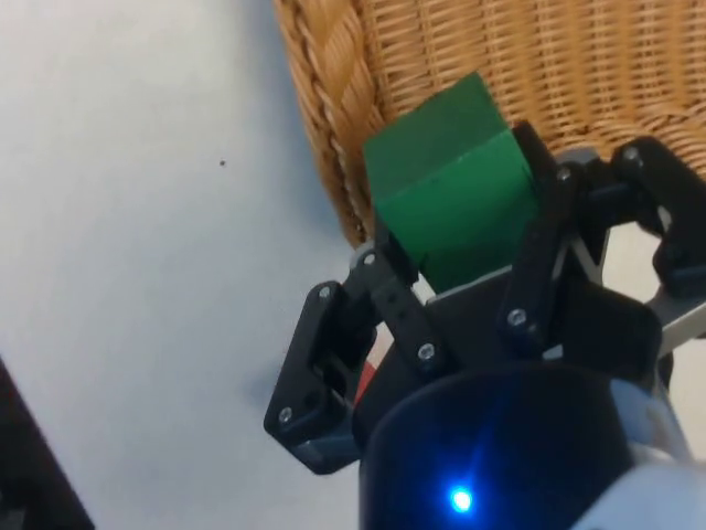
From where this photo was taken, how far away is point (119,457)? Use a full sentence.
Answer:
Seen from the camera, point (119,457) lies at a depth of 17.8 in.
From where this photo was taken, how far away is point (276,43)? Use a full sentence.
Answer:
Seen from the camera, point (276,43) lies at a depth of 13.1 in.
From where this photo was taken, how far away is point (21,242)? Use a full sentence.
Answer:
Seen from the camera, point (21,242) lies at a depth of 14.9 in.
